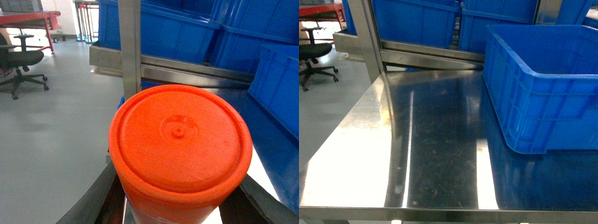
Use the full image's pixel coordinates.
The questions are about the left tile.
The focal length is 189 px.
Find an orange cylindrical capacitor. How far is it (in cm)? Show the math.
Position in the image: (180, 140)
Edge pixels: (110, 154), (251, 154)
Size in pixels = 251 - 110 = 141 px
Physical size: about 4.7 cm
Distance = focal length * physical size / size in pixels = 189 * 4.7 / 141 = 6.3 cm
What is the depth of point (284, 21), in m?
0.660
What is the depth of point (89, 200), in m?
0.065
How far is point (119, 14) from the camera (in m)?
0.567
